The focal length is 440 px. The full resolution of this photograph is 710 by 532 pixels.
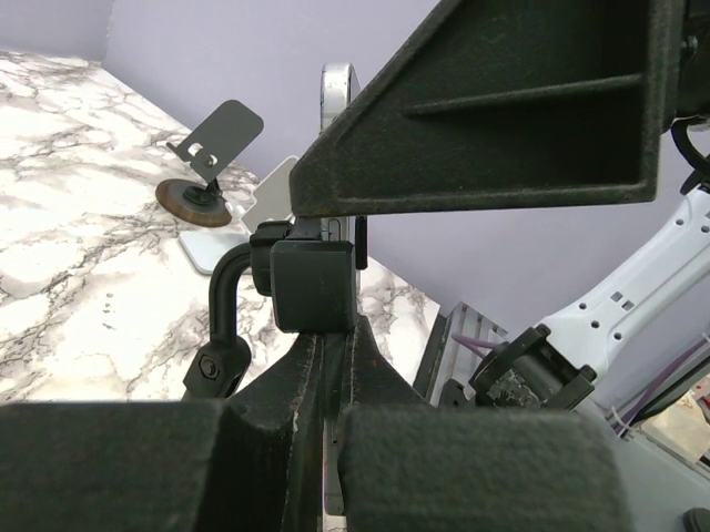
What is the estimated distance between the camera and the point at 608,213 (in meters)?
0.593

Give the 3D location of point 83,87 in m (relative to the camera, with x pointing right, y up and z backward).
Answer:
(-0.406, 0.273, -0.635)

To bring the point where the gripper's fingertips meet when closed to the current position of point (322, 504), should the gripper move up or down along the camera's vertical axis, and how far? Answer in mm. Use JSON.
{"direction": "down", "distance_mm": 35}

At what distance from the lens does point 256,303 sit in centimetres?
45.5

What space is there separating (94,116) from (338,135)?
2.026 ft

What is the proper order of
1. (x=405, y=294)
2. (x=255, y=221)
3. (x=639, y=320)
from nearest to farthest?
1. (x=639, y=320)
2. (x=255, y=221)
3. (x=405, y=294)

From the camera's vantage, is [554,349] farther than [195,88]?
No

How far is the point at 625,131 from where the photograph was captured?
0.292ft

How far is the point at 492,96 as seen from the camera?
0.317 feet

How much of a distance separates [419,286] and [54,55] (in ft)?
2.217

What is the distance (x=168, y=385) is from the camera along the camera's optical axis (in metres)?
0.326

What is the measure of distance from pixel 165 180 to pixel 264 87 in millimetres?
247

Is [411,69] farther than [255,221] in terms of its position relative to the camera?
No

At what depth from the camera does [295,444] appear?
60 mm

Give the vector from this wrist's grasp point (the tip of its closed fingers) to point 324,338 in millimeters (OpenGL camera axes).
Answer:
(-3, 0, 30)

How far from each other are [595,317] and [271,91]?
22.28 inches

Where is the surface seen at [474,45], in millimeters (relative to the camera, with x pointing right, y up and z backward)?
(26, 51, -98)

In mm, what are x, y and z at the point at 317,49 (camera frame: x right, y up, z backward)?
(-60, 328, -638)

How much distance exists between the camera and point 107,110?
2.011 ft

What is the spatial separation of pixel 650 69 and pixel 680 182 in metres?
0.598

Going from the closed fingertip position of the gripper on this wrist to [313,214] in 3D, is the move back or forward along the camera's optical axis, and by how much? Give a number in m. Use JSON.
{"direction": "back", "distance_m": 0.037}

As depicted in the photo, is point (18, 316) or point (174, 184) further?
point (174, 184)

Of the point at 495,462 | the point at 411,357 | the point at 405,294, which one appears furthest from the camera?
the point at 405,294

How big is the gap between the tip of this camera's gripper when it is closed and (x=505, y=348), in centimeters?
25.5

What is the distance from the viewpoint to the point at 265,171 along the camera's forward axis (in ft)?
2.378

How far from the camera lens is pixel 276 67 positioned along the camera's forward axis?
2.185 ft

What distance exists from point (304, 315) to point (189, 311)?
0.309 metres
